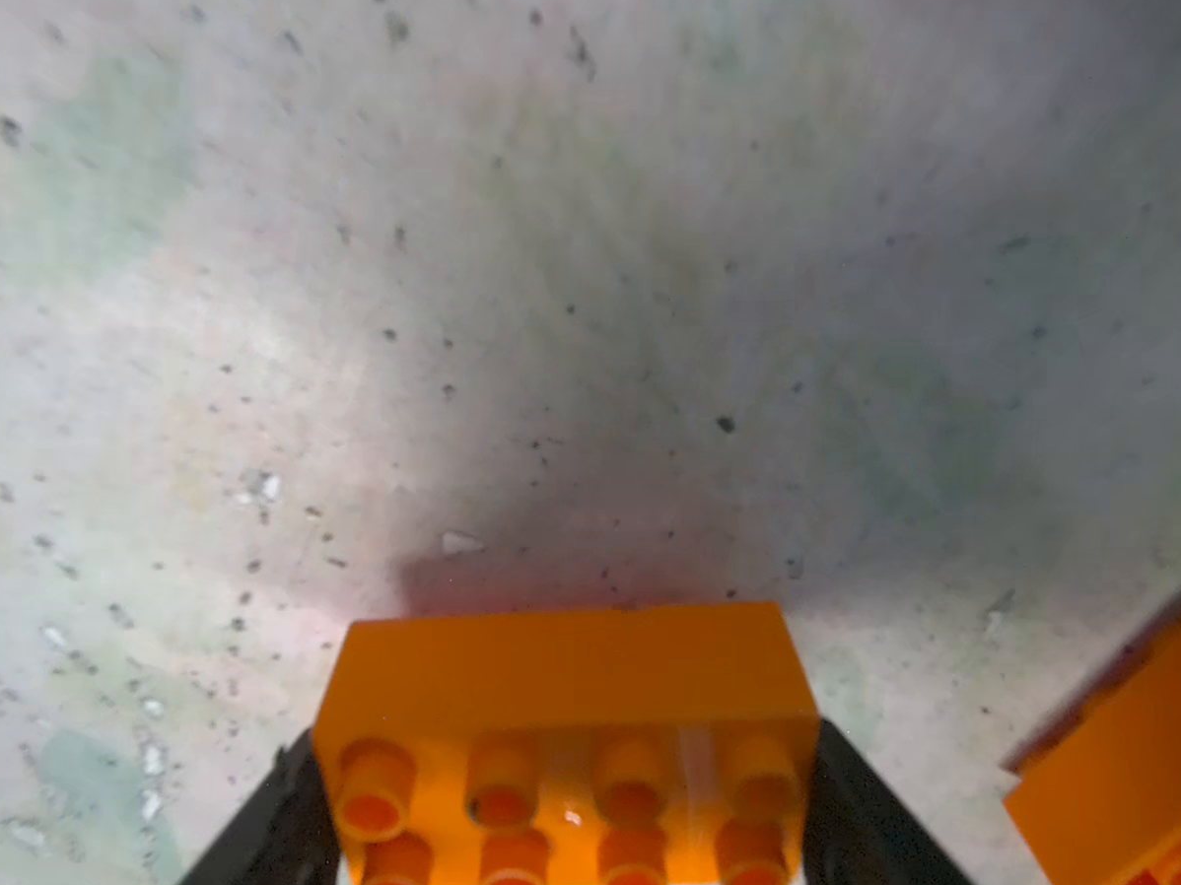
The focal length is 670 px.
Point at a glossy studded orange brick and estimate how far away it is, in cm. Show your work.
Location: (538, 754)
Endpoints: (324, 773), (814, 750)
Span in the image = √((814 - 324)² + (773 - 750)²) = 491 px
Actual span ≈ 6.1 cm
Distance from the camera = focal length · actual span / span in the image = 670 · 6.1 / 491 = 8.3 cm
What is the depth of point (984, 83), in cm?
7.9
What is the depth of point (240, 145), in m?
0.08
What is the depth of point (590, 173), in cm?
8.3
